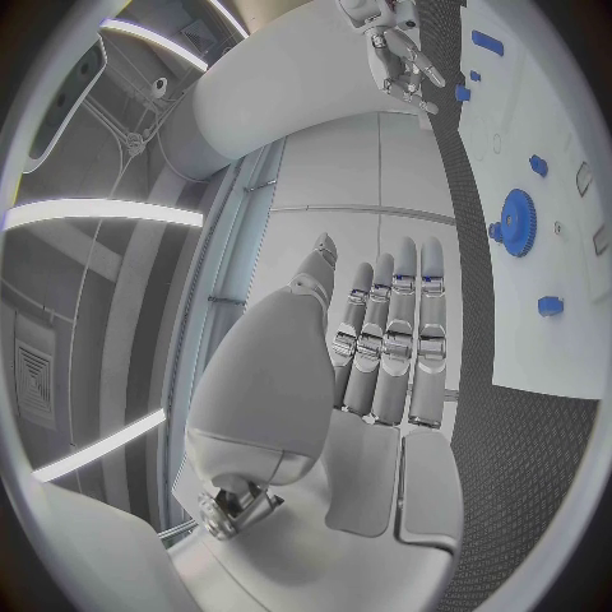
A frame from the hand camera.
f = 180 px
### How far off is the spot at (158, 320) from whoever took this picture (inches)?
About 58.9 inches

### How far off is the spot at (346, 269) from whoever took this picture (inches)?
About 38.9 inches

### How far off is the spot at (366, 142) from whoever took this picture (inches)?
About 43.4 inches

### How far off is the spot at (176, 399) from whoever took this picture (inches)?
About 55.4 inches

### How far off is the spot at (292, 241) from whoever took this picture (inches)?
About 45.1 inches

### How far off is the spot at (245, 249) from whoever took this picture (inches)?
About 69.9 inches

